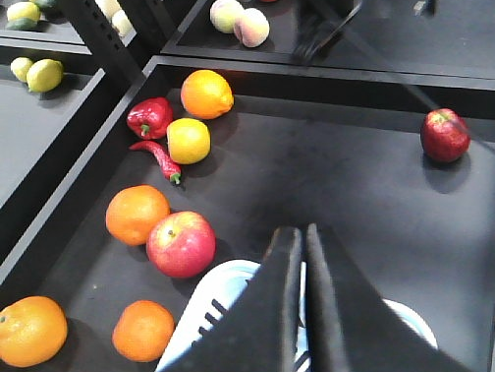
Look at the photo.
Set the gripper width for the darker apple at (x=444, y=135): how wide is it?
6.9 cm.

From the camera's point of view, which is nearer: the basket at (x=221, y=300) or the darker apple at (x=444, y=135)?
The basket.

